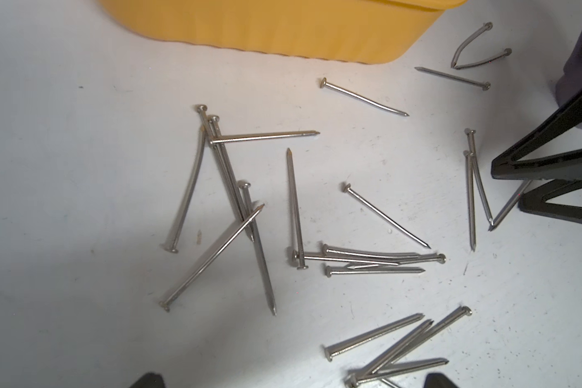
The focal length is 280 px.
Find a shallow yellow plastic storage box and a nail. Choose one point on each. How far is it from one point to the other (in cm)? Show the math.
Shallow yellow plastic storage box: pixel (363, 23), depth ~ 17.0 cm
Nail: pixel (347, 187), depth ~ 18.7 cm
Offset in the image plane ~ 9.2 cm
Depth offset = 18.7 - 17.0 = 1.7 cm
Distance = sqrt(offset in the image plane**2 + depth offset**2) = sqrt(9.2**2 + 1.7**2) = 9.4 cm
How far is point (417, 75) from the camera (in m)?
0.230
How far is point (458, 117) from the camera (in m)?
0.234
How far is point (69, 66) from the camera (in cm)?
15.4
